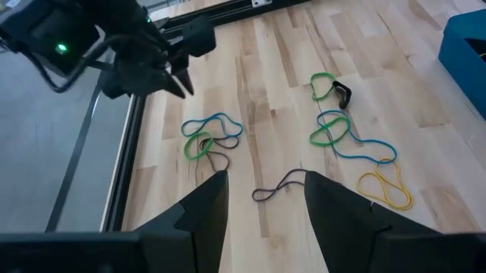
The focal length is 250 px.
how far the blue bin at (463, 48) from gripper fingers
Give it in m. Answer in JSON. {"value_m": 0.435}
